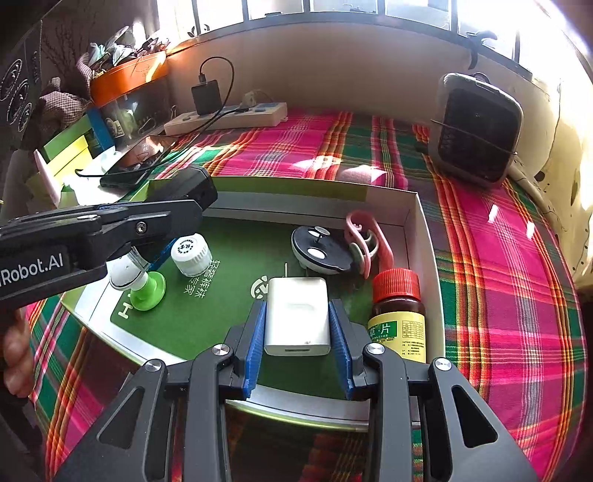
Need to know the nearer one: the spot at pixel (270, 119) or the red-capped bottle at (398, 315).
Looks like the red-capped bottle at (398, 315).
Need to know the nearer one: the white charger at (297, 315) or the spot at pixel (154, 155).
Looks like the white charger at (297, 315).
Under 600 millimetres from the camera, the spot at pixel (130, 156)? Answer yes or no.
yes
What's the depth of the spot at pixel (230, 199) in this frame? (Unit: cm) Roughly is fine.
19 centimetres from the camera.
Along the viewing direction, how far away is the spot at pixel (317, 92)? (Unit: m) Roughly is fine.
About 0.38 metres.
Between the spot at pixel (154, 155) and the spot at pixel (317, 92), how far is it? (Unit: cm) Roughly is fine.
Close to 33 centimetres.
